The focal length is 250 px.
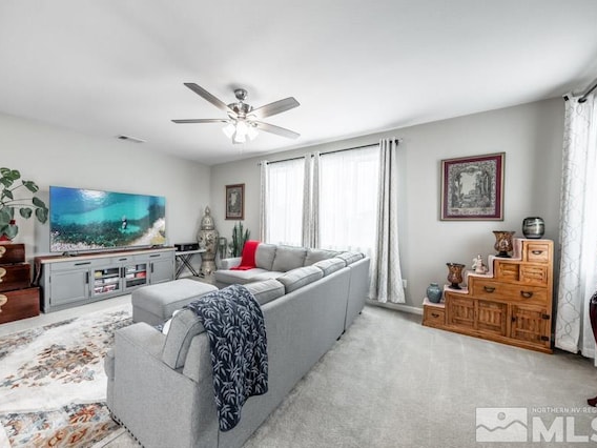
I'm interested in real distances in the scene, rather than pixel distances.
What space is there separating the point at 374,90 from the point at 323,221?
2.13 metres

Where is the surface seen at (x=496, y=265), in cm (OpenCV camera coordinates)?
(207, 44, 274)

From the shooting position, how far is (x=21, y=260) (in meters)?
2.87

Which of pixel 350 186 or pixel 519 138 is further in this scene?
pixel 350 186

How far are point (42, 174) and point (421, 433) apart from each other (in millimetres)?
5120

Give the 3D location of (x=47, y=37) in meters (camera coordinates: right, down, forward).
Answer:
(-1.84, -1.37, 1.71)

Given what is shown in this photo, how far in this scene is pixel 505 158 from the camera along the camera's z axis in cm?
300

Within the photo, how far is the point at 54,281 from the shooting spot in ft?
9.97

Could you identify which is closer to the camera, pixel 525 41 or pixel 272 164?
pixel 525 41

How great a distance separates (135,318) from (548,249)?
14.1ft

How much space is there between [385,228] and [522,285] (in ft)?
4.96

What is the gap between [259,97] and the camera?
8.68ft

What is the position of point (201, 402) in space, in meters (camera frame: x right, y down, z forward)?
(-0.42, 0.76, 1.04)

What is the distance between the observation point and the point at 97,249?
3.72 m

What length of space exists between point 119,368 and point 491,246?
12.4ft

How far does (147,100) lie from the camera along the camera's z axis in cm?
269

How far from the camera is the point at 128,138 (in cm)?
397

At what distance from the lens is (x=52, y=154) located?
134 inches

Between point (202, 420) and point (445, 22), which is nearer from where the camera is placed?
point (202, 420)

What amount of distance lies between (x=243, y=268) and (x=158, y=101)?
260 cm

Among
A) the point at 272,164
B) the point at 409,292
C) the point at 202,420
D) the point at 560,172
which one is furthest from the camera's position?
the point at 272,164

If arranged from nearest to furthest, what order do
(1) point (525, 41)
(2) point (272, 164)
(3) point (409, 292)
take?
(1) point (525, 41)
(3) point (409, 292)
(2) point (272, 164)

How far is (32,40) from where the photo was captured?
174 cm
